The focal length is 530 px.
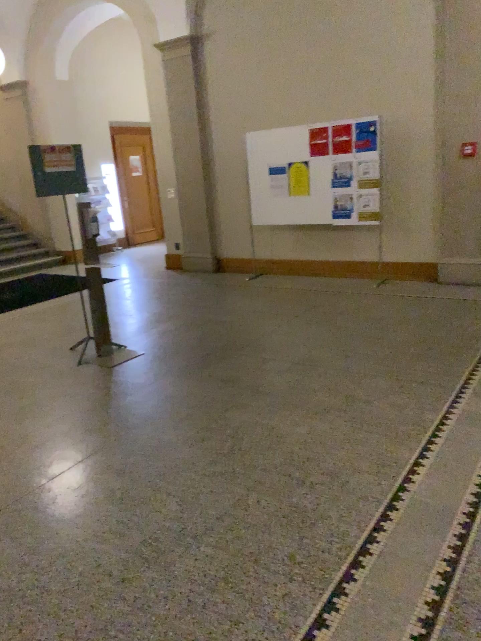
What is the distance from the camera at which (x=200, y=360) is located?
4.43 m

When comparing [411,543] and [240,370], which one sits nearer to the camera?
[411,543]

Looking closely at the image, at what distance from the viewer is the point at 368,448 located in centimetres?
288

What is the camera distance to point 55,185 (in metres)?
4.44

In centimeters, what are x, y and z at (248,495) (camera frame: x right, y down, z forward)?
(4, 87, 256)

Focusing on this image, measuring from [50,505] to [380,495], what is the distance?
158cm

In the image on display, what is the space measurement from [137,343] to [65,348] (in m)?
0.68

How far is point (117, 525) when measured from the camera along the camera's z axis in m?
2.40

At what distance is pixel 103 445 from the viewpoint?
10.3ft

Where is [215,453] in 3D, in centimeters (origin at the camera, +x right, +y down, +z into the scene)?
(-13, 78, 297)

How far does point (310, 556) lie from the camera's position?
6.97ft

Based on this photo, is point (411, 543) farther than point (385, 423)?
No

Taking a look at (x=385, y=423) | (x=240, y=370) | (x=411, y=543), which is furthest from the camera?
(x=240, y=370)

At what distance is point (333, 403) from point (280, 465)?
804 millimetres

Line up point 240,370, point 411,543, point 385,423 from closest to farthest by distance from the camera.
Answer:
point 411,543
point 385,423
point 240,370

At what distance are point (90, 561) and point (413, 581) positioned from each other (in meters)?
1.28

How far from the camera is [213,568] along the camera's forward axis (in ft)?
6.90

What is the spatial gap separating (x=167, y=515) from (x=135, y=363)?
2178 mm

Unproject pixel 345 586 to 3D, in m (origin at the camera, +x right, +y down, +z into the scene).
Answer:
(0.39, 1.00, 1.97)

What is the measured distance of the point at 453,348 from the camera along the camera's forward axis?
414 centimetres

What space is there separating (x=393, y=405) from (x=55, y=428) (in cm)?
215

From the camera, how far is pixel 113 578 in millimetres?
2092
